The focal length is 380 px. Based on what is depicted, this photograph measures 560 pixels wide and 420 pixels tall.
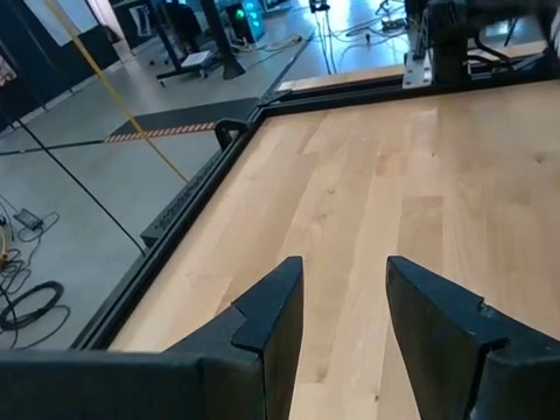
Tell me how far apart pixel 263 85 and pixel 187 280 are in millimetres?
3218

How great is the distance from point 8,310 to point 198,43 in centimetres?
340.1

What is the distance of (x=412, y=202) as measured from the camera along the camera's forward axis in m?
0.454

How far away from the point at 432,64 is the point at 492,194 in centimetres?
32.2

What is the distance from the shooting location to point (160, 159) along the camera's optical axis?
2.881 m

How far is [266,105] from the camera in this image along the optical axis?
0.787m

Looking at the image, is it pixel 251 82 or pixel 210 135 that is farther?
pixel 251 82

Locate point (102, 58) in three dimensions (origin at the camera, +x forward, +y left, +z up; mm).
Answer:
(4975, 2239, 1912)

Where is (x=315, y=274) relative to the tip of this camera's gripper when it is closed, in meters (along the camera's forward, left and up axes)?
(0.306, -0.021, -0.051)

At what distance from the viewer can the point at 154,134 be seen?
330.4 centimetres

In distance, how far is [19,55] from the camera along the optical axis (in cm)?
440.8

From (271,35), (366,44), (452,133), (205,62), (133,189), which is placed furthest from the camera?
(271,35)

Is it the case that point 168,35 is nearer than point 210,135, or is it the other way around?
point 210,135

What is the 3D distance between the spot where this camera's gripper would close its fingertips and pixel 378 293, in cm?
27.9

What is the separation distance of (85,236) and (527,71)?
2382 mm

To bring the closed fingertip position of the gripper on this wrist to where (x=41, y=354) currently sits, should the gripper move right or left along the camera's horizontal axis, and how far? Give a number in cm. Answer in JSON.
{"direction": "left", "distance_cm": 4.2}

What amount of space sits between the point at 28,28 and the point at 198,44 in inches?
74.98

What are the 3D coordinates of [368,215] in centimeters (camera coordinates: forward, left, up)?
(46.3, -11.0, -0.7)

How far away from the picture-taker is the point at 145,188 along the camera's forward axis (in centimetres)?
258.1

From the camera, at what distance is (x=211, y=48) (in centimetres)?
433.0

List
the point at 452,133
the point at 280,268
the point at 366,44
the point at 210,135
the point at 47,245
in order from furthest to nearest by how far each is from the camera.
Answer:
the point at 366,44
the point at 210,135
the point at 47,245
the point at 452,133
the point at 280,268

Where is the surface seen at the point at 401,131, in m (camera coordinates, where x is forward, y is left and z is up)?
(0.587, -0.194, 0.125)

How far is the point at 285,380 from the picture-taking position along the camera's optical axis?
0.255ft

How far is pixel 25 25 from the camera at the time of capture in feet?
14.546

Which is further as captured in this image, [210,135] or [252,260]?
[210,135]

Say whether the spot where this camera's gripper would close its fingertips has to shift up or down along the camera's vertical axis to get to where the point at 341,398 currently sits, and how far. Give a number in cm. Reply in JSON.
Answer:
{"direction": "down", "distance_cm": 13.3}

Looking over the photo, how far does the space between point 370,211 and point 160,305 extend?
0.276 m
